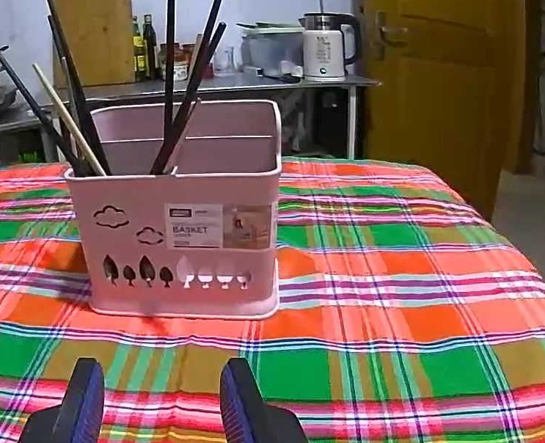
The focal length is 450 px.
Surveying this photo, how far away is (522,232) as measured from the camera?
7.251ft

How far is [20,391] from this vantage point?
23.8 cm

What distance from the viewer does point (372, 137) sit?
173.9 centimetres

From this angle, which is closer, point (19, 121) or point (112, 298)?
point (112, 298)

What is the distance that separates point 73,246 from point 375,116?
1.502 metres

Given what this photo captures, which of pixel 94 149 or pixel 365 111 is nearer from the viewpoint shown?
pixel 94 149

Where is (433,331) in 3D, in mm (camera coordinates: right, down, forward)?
(121, 75, 309)

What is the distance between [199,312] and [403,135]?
1.628 metres

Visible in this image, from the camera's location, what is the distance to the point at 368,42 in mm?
1595

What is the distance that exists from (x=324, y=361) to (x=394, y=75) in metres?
1.608

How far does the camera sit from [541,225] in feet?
7.604

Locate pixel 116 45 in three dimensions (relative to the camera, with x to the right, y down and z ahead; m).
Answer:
(-0.567, -0.692, 1.581)

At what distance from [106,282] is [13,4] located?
1692mm

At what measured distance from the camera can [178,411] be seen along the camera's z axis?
0.779 ft

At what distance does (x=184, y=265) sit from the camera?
1.029 ft

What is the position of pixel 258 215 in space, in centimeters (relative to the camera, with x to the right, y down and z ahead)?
(-0.9, -0.4, 29.8)

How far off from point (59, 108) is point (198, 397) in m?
0.213

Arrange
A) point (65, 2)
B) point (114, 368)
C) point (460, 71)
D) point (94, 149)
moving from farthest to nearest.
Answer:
point (460, 71), point (65, 2), point (94, 149), point (114, 368)

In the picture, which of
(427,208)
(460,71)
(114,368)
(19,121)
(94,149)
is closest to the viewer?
(114,368)

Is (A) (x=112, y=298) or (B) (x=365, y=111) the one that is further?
(B) (x=365, y=111)

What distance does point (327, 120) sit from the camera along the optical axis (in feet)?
6.110

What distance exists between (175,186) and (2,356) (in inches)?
6.78

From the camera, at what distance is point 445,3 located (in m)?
1.636
